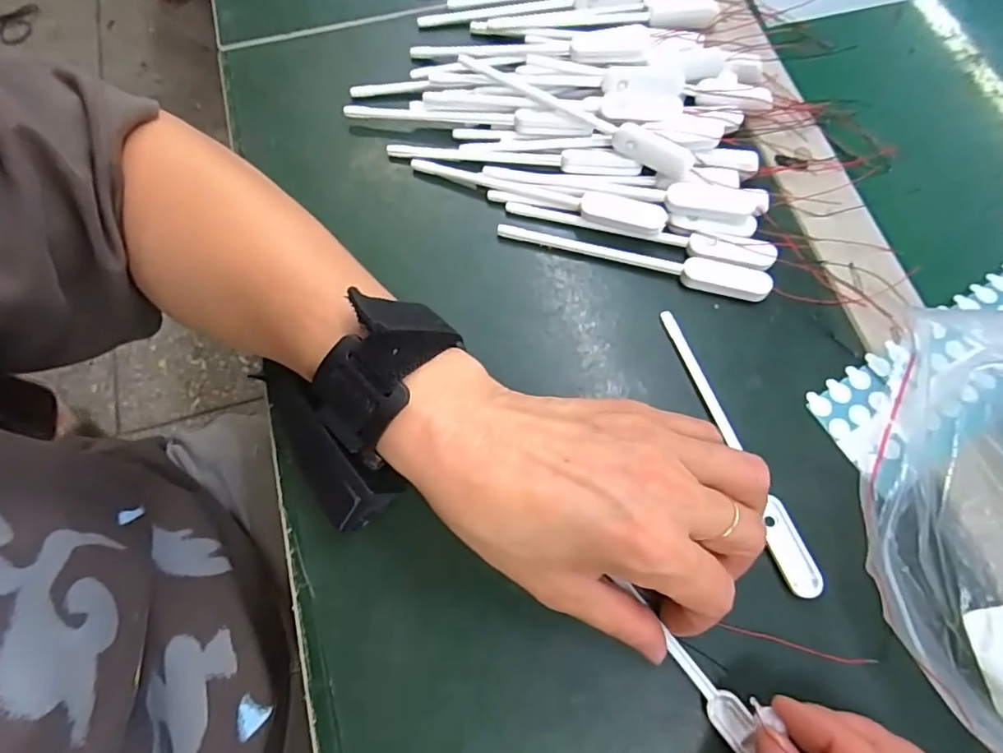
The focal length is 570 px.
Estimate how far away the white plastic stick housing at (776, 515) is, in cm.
27.2
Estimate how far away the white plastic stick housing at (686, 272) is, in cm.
30.4
